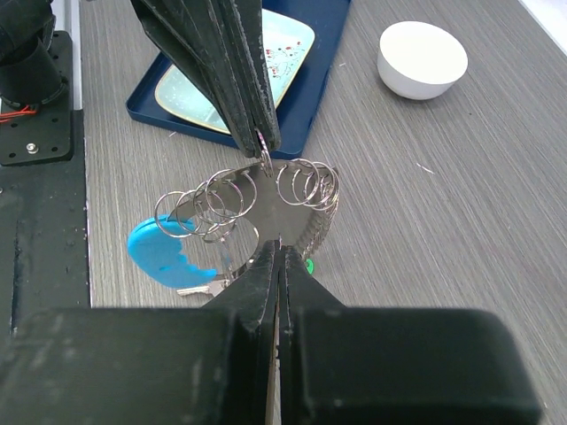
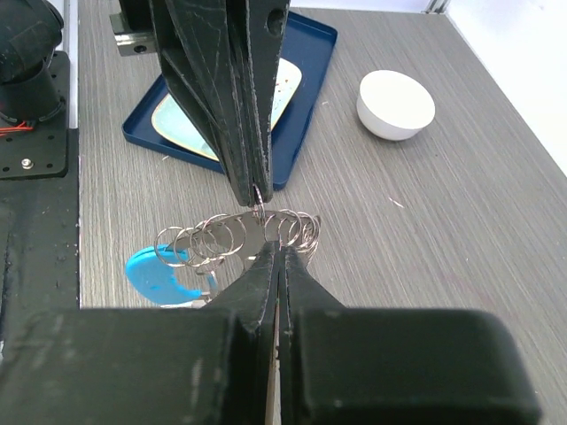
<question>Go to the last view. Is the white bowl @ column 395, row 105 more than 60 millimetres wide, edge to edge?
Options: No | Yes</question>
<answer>Yes</answer>
